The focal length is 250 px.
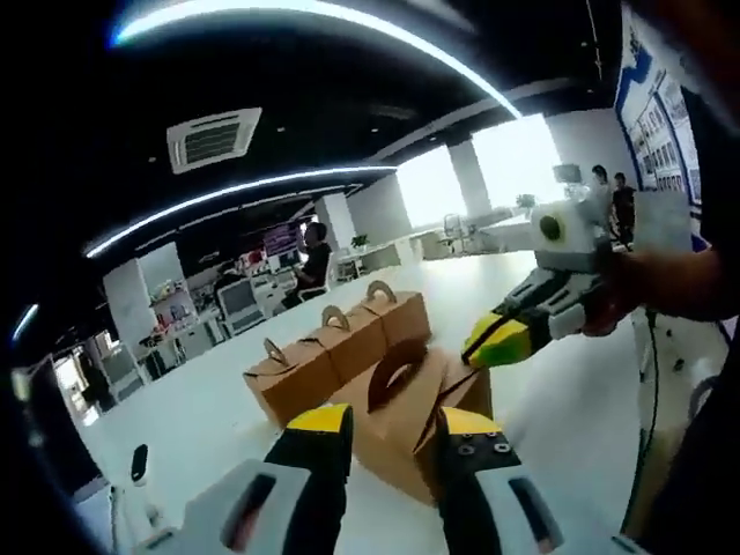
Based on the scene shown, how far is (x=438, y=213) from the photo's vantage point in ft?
15.333

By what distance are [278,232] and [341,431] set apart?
340.9cm

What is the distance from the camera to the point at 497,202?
3.883m

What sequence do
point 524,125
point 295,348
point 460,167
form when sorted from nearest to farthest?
1. point 295,348
2. point 524,125
3. point 460,167

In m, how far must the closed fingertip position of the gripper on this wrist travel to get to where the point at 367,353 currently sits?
0.204

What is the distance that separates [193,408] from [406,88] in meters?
3.384

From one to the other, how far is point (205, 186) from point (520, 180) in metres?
5.088

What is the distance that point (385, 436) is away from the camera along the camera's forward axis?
0.424 ft

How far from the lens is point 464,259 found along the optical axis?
979mm

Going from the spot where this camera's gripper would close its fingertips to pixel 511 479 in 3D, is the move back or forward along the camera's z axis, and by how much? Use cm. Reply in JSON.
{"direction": "back", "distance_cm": 7.5}

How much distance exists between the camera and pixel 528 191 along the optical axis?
3.439 m

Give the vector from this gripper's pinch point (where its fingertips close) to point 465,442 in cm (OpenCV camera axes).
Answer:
(3.0, 0.1, -5.0)

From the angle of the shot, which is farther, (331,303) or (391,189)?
(391,189)

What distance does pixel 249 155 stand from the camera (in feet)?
8.056

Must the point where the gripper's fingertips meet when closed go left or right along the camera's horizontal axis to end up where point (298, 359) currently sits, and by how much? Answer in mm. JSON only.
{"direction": "left", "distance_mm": 106}

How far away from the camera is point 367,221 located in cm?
562.6

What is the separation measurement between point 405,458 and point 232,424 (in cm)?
33.6

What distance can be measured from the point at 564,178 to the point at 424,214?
9.577 ft

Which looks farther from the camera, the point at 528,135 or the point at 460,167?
the point at 460,167

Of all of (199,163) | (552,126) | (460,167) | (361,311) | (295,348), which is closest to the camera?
(295,348)

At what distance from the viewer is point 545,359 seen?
0.830 feet

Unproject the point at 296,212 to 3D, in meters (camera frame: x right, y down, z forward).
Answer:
(-2.258, -2.102, 5.400)

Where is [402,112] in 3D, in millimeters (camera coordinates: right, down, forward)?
(201, -2705, 2805)

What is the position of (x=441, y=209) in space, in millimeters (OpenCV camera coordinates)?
(1046, -1778, 4617)

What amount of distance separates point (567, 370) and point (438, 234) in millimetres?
4676

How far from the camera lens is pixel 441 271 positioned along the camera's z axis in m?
0.900

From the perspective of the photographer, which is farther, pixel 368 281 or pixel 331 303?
pixel 368 281
